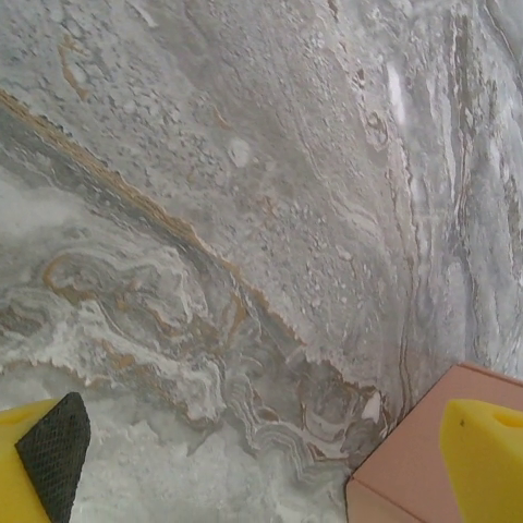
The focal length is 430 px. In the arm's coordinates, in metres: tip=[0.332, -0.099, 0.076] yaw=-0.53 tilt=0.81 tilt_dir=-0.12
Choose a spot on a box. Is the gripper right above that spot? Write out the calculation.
Box: pixel (402, 485)
Going straight down, the gripper lands at: (123, 349)
Gap right in the image ~ 0.148 m
Gap up in the image ~ -0.112 m
Image right, in the arm's axes = (cos(yaw), sin(yaw)) = (cos(-0.53), sin(-0.53)) = (0.863, -0.506)
Image up, in the arm's axes = (-sin(yaw), cos(yaw)) = (0.506, 0.863)
Move = gap right * image right + gap up * image up = 0.148 * (0.863, -0.506) + (-0.112) * (0.506, 0.863) = (0.071, -0.172) m
New position = tip + move = (0.332, -0.099) + (0.071, -0.172) = (0.403, -0.271) m
Length of the move = sqrt(0.071**2 + (-0.172)**2) = 0.186 m
Lined up (within 0.02 m)? 0.186 >= 0.02, so no
